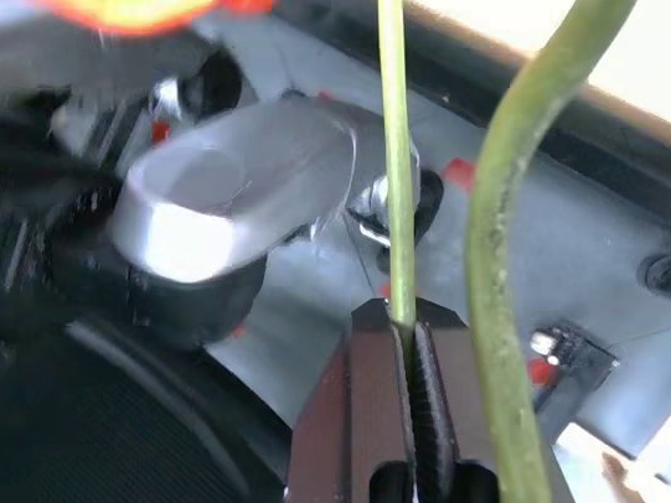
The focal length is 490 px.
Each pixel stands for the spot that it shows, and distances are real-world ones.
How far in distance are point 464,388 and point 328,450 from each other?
0.021 metres

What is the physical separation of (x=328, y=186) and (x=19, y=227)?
0.182 metres

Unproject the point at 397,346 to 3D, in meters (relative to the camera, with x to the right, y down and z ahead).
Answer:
(0.010, 0.015, 0.076)

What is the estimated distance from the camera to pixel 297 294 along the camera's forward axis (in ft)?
3.059

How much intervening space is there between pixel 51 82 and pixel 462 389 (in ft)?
1.325

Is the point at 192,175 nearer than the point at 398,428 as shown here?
No

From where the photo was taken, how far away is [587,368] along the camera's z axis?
644mm

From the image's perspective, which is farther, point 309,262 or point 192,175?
point 309,262

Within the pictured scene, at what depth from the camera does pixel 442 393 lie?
6.8 centimetres

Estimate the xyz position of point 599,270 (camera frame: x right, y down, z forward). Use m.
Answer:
(0.406, 0.030, 0.728)

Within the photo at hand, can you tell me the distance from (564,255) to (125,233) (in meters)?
0.672

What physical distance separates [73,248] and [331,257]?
651 millimetres

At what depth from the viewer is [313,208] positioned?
32.3 cm

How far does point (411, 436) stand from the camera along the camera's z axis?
0.062 m

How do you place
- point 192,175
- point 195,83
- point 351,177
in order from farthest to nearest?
point 195,83, point 351,177, point 192,175

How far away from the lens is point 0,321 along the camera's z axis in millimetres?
272

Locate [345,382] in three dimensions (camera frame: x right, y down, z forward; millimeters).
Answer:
(2, 19, 71)

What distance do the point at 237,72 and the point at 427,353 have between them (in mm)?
564

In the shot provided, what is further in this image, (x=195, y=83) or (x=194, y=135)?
(x=195, y=83)

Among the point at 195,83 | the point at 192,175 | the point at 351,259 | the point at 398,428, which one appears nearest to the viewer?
the point at 398,428

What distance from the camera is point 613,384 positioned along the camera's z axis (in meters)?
0.734

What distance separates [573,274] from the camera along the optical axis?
740 mm

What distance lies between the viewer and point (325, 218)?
0.353 m
